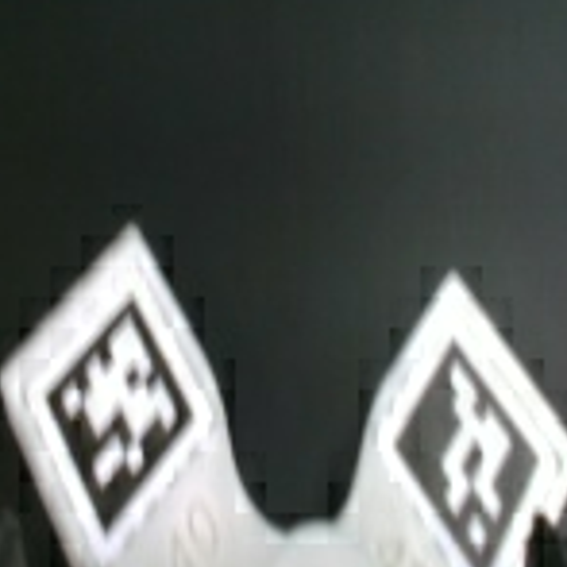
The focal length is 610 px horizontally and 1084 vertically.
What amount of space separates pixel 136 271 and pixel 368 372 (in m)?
0.052

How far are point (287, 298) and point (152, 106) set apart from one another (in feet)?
0.150

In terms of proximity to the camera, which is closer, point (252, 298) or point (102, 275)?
point (102, 275)

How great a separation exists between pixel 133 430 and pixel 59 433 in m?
0.011

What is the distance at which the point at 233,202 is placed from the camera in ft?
0.466

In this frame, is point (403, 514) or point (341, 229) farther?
point (341, 229)

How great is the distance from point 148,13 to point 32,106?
0.034 metres

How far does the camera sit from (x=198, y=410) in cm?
9.6

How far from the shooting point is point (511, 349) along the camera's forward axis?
0.449 ft

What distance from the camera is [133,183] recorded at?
141 mm

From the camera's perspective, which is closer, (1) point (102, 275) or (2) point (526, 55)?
(1) point (102, 275)

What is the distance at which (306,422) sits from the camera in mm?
125

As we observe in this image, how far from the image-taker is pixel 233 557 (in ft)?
0.297

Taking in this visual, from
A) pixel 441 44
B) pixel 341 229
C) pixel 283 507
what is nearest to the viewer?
pixel 283 507

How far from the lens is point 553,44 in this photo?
174 mm

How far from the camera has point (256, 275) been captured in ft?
0.446

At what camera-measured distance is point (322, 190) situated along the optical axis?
0.146m

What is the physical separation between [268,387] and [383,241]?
36mm

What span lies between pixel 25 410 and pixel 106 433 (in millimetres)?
13

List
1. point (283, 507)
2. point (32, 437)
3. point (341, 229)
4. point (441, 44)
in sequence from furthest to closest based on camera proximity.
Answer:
point (441, 44) > point (341, 229) > point (283, 507) > point (32, 437)

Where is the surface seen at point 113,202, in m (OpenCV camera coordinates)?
(-0.039, -0.011, 0.138)

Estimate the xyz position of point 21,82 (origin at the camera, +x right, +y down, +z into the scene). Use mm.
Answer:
(-65, -28, 147)

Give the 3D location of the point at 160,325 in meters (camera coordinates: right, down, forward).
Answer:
(-0.021, 0.004, 0.100)
